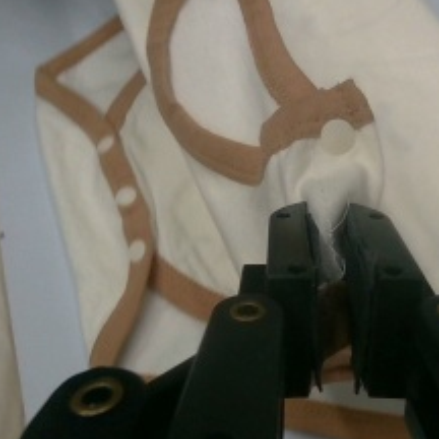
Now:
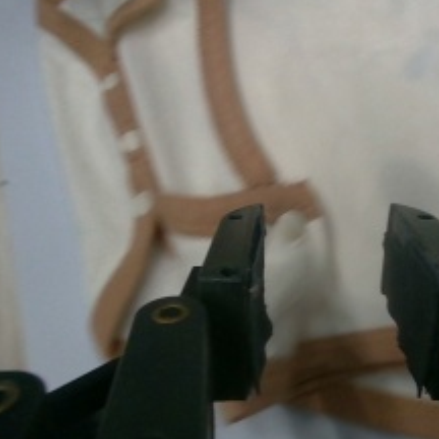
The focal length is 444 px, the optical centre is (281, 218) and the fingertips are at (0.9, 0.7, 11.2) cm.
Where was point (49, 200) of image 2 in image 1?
[47, 250]
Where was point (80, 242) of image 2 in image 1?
[78, 287]
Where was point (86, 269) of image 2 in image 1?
[83, 310]
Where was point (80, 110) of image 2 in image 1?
[77, 172]
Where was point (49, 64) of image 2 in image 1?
[47, 129]
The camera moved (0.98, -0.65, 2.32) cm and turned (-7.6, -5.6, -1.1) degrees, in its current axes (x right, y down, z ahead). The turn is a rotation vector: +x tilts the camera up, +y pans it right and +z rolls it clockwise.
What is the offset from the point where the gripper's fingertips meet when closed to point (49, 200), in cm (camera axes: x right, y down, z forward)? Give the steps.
Same point in image 1: (47, 250)
Lens distortion: small
With the camera's turn undone = (47, 250) rotated by (7.6, 5.6, 1.1) degrees = (100, 187)
Disparity in x = 100 - 49 = 51 px
Pixels from centre = 100 - 281 = -181 px
Depth = (focal length * move right - pixels from centre * move ahead) / disparity = (444 * 0.98 - (-181) * 2.32) / 51 = (435.12 - (-419.92)) / 51 = 855.04 / 51 = 16.8 cm
Right of the camera = (x - centre x) * depth / focal length = (49 - 281) * 16.8 / 444 = -8.8 cm
Down from the camera = (y - centre y) * depth / focal length = (200 - 218) * 16.8 / 444 = -0.7 cm
From the fingertips = (right, down, depth) - fingertips = (-8.8, -0.7, 16.8) - (0.9, 0.7, 11.2) = (-9.7, -1.4, 5.6) cm
Between the fingers? no
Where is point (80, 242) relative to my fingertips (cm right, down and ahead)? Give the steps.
Same point in image 1: (78, 287)
Lens distortion: small
With the camera's turn undone = (78, 287) rotated by (7.6, 5.6, 1.1) degrees = (130, 223)
Disparity in x = 130 - 80 = 50 px
Pixels from centre = 130 - 281 = -151 px
Depth = (focal length * move right - pixels from centre * move ahead) / disparity = (444 * 0.98 - (-151) * 2.32) / 50 = (435.12 - (-350.32)) / 50 = 785.44 / 50 = 15.7 cm
Right of the camera = (x - centre x) * depth / focal length = (80 - 281) * 15.7 / 444 = -7.1 cm
Down from the camera = (y - centre y) * depth / focal length = (242 - 218) * 15.7 / 444 = 0.8 cm
From the fingertips = (right, down, depth) - fingertips = (-7.1, 0.8, 15.7) - (0.9, 0.7, 11.2) = (-8.0, 0.1, 4.5) cm
Between the fingers? no
